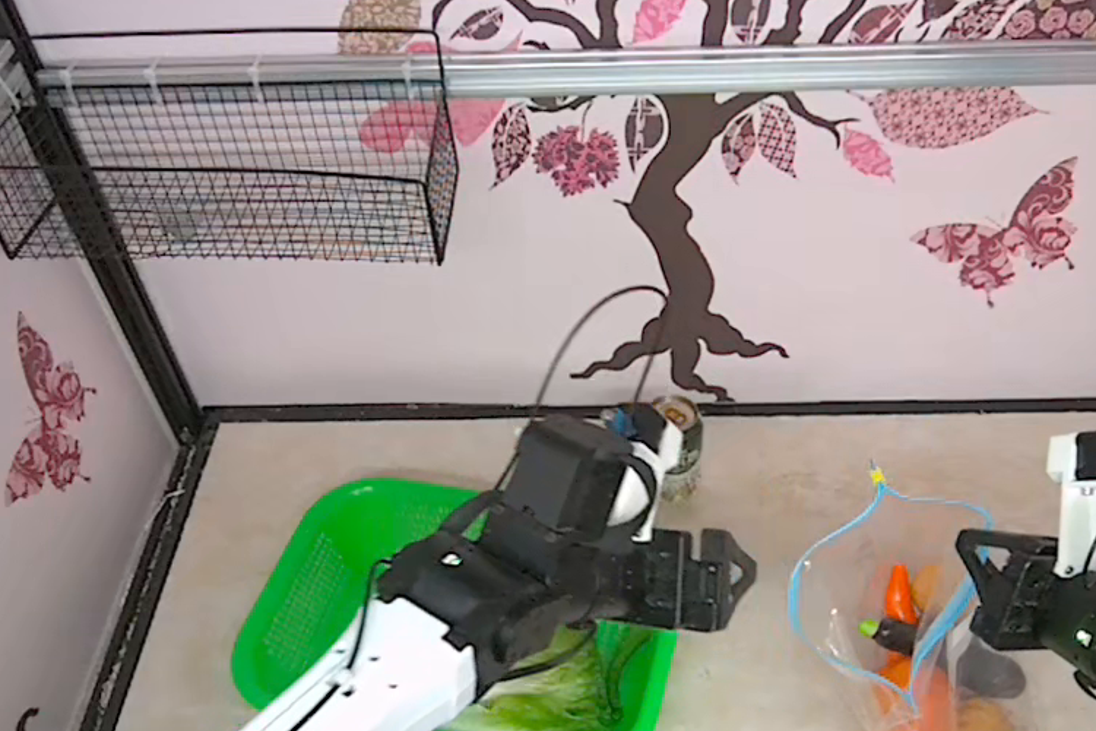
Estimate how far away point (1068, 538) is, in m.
0.65
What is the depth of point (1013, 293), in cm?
117.2
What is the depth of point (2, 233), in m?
0.87
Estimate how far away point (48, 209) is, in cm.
93.9
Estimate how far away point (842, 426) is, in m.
1.22
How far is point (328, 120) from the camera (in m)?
0.95
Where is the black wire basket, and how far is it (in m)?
(104, 149), 0.965 m
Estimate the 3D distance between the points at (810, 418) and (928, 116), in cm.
35.7
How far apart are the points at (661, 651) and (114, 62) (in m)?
0.71
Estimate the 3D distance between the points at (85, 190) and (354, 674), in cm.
73.1
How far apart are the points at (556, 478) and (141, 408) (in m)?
0.82
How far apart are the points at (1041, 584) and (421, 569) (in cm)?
37.7
